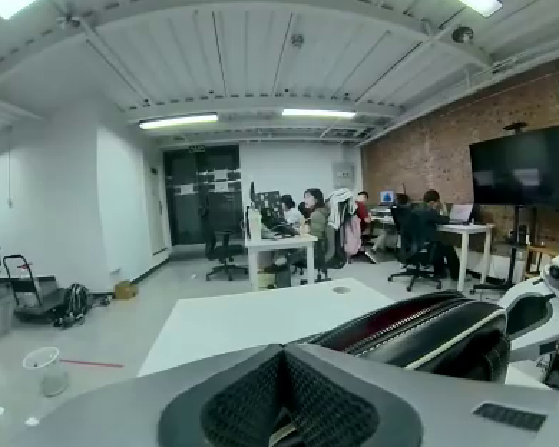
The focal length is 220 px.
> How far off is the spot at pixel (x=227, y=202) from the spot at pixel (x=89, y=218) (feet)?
Looks like 9.2 ft.
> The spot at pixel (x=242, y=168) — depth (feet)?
I'd estimate 15.3 ft.
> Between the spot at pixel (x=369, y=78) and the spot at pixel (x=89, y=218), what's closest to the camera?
The closer one is the spot at pixel (x=89, y=218).
